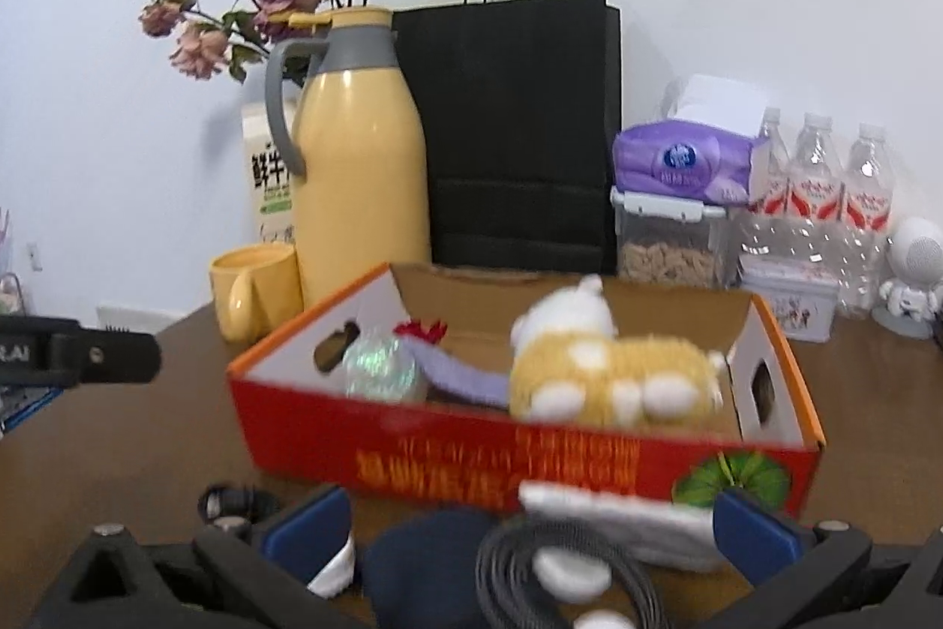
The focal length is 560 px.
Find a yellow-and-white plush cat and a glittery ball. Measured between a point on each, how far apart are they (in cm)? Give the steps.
Yellow-and-white plush cat: at (607, 376), depth ≈ 25.8 cm
Glittery ball: at (381, 368), depth ≈ 34.8 cm
Difference in the image plane ≈ 13.1 cm
Depth difference = 34.8 - 25.8 = 9.0 cm
Straight-line distance = sqrt(difference in the image plane^2 + depth difference^2) = sqrt(13.1^2 + 9.0^2) = 15.9 cm
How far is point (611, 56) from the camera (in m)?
0.493
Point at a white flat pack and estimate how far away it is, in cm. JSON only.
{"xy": [623, 518], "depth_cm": 22.1}
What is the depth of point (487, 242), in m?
0.605
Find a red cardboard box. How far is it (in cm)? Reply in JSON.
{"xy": [456, 455], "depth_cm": 27.6}
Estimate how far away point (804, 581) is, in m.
0.069
